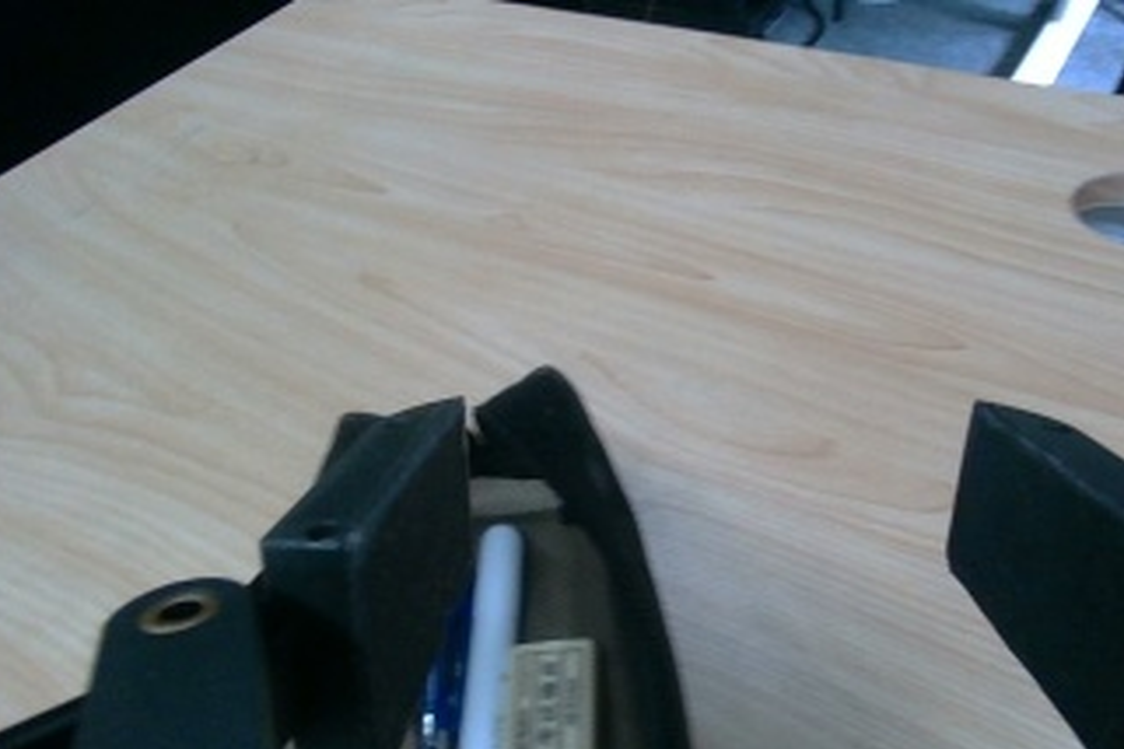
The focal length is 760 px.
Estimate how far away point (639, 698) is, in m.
0.202
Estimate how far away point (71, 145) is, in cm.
44.5
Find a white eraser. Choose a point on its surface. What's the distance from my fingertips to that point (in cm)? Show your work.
Where the fingertips would meet: at (696, 463), depth ≈ 11.2 cm
White eraser: at (551, 666), depth ≈ 20.9 cm
Forward = object depth - fingertip depth = 20.9 - 11.2 = 9.7 cm
Right of the fingertips ≈ -3.2 cm
Down from the fingertips ≈ 6.2 cm
Total distance = √(forward² + right² + down²) = √(9.7² + (-3.2)² + 6.2²) = 11.9 cm
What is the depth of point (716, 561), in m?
0.228
